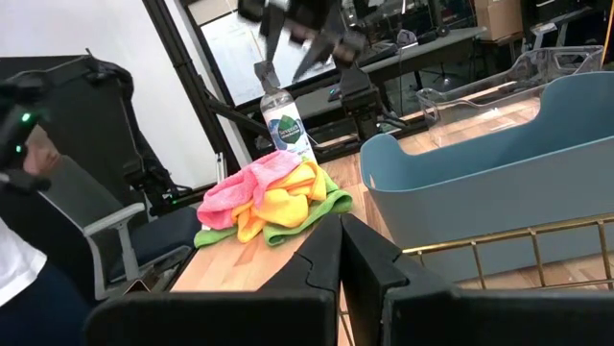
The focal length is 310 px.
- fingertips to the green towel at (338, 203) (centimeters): 41
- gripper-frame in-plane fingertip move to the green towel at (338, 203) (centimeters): right by 3; down by 17
